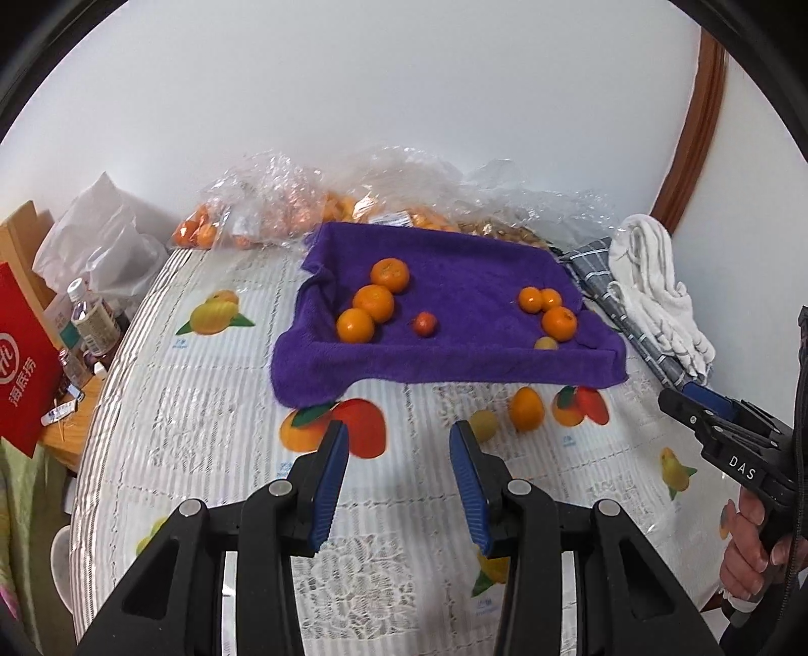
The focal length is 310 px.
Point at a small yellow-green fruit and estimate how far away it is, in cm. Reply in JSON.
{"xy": [483, 425], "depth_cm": 23.2}
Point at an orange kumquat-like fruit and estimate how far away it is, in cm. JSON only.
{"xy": [526, 409], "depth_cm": 24.2}
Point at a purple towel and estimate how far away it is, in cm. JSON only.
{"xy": [454, 373], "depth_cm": 26.7}
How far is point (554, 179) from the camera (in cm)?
46.3
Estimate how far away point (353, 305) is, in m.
0.29
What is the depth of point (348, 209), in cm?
38.8
